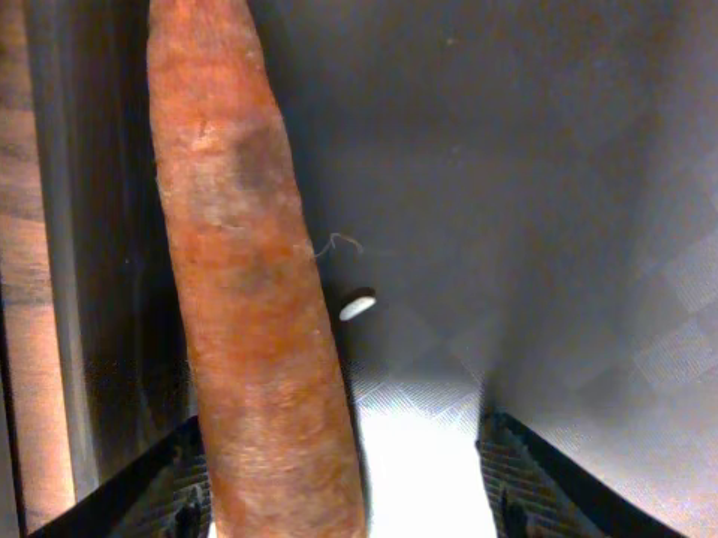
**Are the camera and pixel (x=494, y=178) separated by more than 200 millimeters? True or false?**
False

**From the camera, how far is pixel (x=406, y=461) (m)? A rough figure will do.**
~0.10 meters

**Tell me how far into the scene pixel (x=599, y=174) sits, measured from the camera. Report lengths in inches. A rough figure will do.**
~3 inches

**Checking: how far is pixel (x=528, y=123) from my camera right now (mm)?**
~77 millimeters

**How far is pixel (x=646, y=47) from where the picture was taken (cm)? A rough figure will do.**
~7 centimeters

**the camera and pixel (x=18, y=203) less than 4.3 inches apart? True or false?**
True

